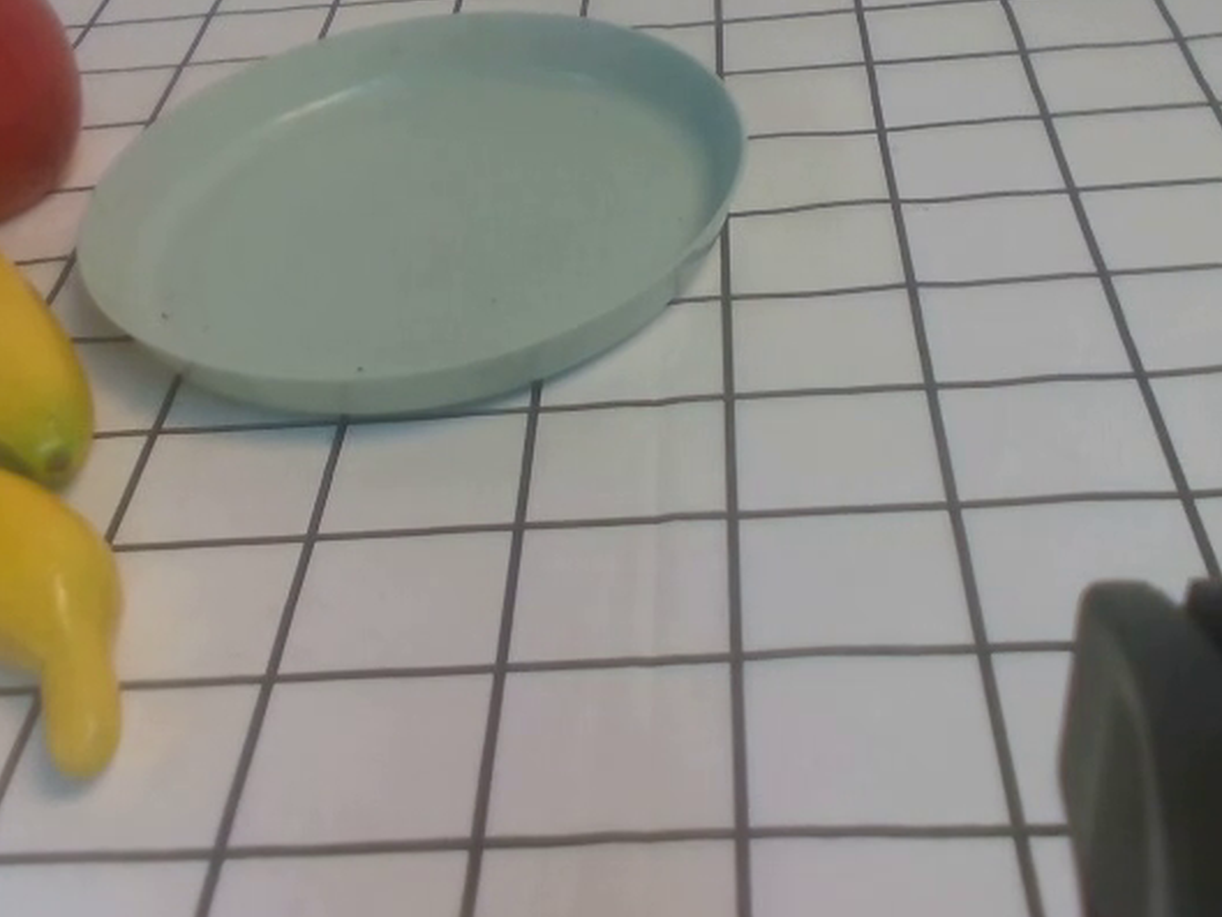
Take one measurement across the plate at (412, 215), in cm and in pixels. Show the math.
Actual span ≈ 17.6 cm
Edge pixels: (86, 282), (743, 151)
Span in the image = sqrt((743 - 86)^2 + (282 - 151)^2) = 670 px
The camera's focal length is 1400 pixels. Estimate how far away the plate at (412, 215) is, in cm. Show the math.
Distance from the camera = focal length * actual span / span in the image = 1400 * 17.6 / 670 = 36.8 cm
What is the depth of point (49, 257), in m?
0.408
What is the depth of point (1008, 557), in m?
0.284
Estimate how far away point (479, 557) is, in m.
0.300
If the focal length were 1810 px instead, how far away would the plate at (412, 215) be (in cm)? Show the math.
Distance from the camera = focal length * actual span / span in the image = 1810 * 17.6 / 670 = 47.5 cm
